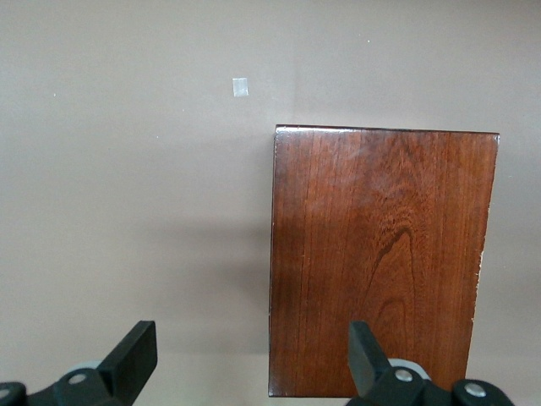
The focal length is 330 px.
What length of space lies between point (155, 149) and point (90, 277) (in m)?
0.268

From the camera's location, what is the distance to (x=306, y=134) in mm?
365

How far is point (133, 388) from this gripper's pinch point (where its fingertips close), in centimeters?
5.8

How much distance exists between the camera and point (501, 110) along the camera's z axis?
56.9cm

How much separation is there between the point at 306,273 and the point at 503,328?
19.96 inches

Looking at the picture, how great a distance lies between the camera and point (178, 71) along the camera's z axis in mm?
545

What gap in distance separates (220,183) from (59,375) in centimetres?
48.8

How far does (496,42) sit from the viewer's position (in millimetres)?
550

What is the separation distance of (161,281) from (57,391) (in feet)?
1.729

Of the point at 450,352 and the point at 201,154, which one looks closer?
the point at 450,352

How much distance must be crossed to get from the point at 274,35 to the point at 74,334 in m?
0.652

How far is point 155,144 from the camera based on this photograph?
56.4 cm

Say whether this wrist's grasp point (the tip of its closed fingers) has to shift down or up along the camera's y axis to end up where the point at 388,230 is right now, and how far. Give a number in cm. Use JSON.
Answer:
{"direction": "up", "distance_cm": 3.4}

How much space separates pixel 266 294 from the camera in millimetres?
610

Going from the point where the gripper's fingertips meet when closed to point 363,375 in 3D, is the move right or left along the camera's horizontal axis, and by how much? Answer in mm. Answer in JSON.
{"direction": "right", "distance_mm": 45}

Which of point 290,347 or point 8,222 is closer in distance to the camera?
point 290,347

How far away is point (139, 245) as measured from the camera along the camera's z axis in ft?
1.940

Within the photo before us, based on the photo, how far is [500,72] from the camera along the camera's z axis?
1.831 ft

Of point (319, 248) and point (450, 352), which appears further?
point (450, 352)

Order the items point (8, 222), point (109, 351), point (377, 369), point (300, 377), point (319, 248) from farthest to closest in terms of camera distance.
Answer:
point (109, 351), point (8, 222), point (300, 377), point (319, 248), point (377, 369)

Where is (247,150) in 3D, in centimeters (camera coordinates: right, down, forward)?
(-4.5, -9.8, 56.9)

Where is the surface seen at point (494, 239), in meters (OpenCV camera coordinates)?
(0.415, 0.062, 0.608)

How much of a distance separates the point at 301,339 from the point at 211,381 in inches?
13.09

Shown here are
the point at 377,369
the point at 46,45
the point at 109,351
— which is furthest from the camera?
the point at 109,351

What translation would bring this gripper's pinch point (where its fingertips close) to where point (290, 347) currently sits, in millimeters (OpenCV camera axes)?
(32, 112, 242)

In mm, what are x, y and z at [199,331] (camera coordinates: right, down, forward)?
(-139, 236, 620)

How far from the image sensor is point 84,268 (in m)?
0.596
